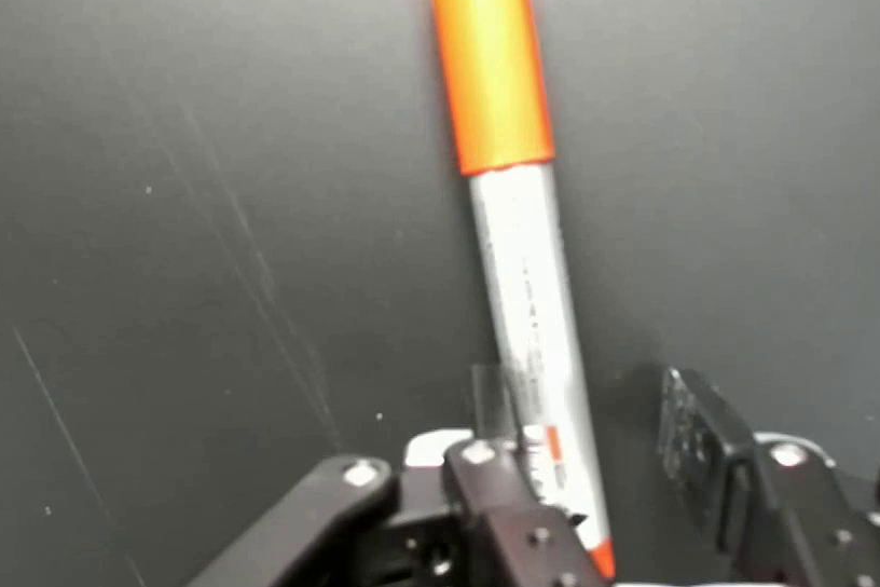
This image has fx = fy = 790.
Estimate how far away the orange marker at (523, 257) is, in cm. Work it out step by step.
True size: about 1.6 cm
Endpoints: (484, 264), (561, 251)
Size in the image = sqrt((561 - 484)^2 + (264 - 251)^2) = 78 px
Distance = focal length * true size / size in the image = 790 * 1.6 / 78 = 16.2 cm
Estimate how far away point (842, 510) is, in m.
0.104
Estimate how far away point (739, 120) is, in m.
0.167
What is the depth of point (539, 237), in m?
0.153
